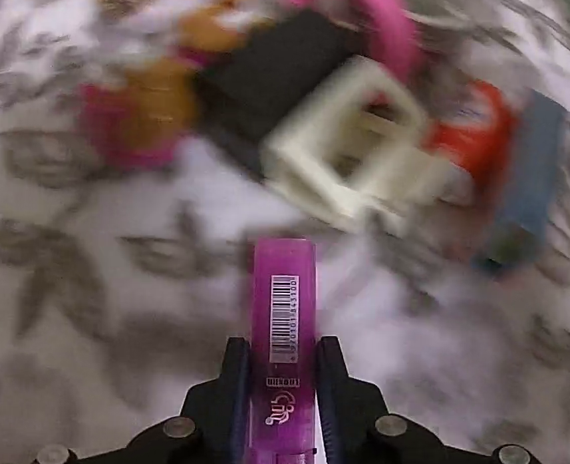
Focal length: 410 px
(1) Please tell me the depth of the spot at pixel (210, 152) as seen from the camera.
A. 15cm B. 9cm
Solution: A.
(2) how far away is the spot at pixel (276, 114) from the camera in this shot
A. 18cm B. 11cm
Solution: B.
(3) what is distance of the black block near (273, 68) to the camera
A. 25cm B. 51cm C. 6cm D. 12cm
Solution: D.
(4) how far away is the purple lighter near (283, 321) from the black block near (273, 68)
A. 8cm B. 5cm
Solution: A.
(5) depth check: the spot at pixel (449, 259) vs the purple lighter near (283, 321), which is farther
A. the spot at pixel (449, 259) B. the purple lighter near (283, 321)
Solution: A.
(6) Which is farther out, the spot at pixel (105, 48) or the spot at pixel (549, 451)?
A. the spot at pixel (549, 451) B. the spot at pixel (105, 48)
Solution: B.
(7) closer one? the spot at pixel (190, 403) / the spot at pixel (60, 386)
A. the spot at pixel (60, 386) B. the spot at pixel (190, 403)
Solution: B.
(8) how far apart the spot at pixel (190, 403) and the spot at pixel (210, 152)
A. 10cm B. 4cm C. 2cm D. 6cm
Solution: A.
